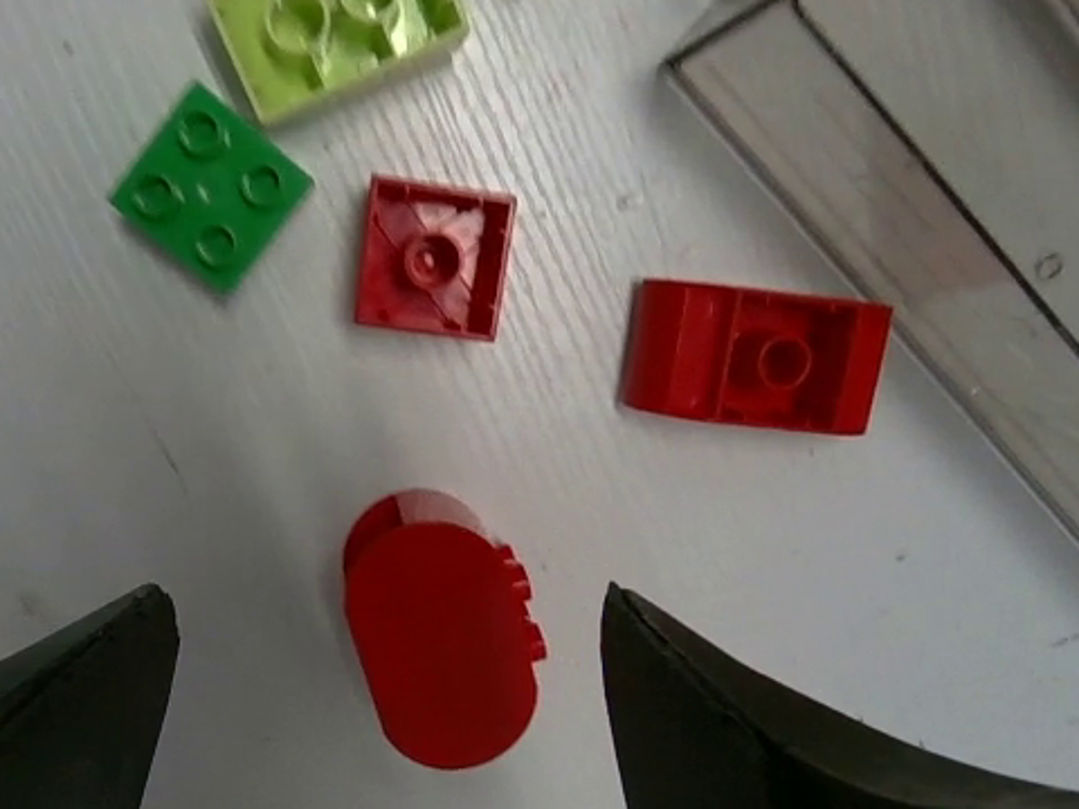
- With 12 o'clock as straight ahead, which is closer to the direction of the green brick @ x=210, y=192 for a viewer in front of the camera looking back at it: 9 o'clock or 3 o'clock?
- 3 o'clock.
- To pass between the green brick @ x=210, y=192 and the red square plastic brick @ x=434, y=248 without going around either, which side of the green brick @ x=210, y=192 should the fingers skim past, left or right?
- Right.
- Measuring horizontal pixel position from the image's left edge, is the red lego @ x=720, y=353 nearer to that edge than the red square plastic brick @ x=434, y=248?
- No.
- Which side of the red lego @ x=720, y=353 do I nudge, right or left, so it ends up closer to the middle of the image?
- Right.
